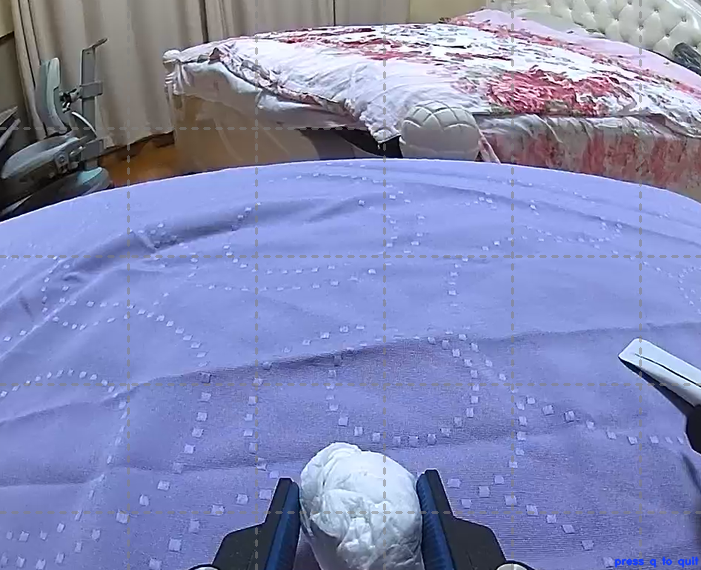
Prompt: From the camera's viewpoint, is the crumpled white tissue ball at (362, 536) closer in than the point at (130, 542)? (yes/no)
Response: Yes

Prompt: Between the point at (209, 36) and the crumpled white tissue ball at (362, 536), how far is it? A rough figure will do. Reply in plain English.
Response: Between the crumpled white tissue ball at (362, 536) and the point at (209, 36), the distance is 280 cm.

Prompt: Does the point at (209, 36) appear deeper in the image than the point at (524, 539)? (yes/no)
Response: Yes

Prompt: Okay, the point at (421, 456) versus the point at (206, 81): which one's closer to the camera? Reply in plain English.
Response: Looking at the point at (421, 456) and the point at (206, 81), what sits nearer the lens is the point at (421, 456).

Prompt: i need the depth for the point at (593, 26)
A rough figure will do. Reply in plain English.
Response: Seen from the camera, the point at (593, 26) lies at a depth of 189 cm.

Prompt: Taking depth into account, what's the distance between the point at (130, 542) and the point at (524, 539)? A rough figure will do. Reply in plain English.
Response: The distance separating the point at (130, 542) and the point at (524, 539) is roughly 13 cm.

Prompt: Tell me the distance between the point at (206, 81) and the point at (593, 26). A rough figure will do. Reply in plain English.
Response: The estimated distance from the point at (593, 26) to the point at (206, 81) is 197 cm.

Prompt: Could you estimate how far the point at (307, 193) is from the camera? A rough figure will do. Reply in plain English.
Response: In this image, the depth of the point at (307, 193) is roughly 31 cm.

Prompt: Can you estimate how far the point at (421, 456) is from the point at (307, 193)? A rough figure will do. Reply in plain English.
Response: The segment joining the point at (307, 193) and the point at (421, 456) has a length of 21 cm.

